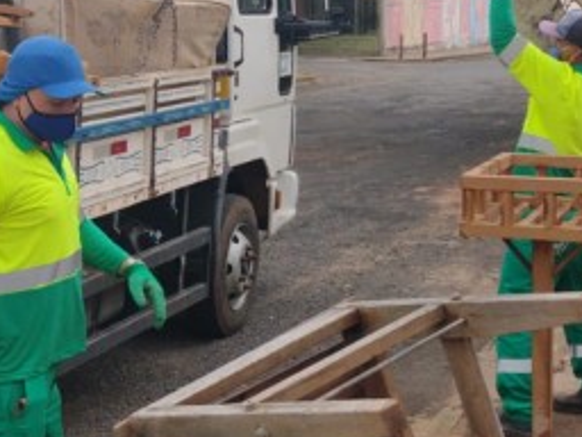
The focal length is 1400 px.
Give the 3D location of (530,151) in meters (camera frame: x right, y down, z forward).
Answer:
(1.09, -0.31, 6.33)

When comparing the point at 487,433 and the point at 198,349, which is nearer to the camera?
the point at 487,433

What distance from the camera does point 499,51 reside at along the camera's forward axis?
5.88 m

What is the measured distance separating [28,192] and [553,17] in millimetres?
4868

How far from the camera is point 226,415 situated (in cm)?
260

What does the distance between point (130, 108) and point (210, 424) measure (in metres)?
4.05

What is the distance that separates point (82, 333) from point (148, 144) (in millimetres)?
2366

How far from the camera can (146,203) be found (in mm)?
7195

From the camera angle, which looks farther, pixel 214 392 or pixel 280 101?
pixel 280 101

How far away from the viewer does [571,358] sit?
6.36 m

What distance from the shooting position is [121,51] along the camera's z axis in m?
6.68

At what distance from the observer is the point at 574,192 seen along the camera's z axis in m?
5.38

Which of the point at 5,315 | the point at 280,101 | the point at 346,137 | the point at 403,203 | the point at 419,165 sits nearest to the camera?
the point at 5,315

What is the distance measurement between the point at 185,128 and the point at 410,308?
4.11 m

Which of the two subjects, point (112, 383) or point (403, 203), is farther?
point (403, 203)

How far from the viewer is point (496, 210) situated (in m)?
5.55

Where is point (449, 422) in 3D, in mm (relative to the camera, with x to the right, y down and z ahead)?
(730, 938, 6441)

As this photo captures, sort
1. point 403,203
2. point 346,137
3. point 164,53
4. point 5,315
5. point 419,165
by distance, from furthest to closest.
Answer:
1. point 346,137
2. point 419,165
3. point 403,203
4. point 164,53
5. point 5,315

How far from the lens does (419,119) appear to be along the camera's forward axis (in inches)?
815

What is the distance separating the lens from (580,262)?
6.04 meters

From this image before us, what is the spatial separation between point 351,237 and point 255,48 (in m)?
3.15

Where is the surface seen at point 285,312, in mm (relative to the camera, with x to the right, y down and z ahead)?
(-30, 583, 8719)

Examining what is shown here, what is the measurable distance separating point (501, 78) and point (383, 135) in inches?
464
